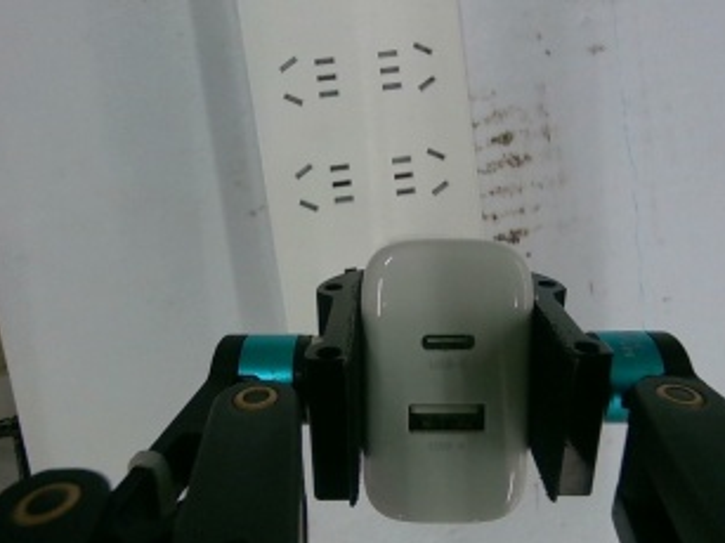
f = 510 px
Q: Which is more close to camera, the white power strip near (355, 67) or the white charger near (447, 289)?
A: The white charger
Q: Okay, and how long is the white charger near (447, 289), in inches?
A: About 2.0 inches
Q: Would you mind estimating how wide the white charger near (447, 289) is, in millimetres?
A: About 29 millimetres
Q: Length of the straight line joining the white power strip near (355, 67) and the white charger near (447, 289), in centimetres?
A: About 14.2 centimetres
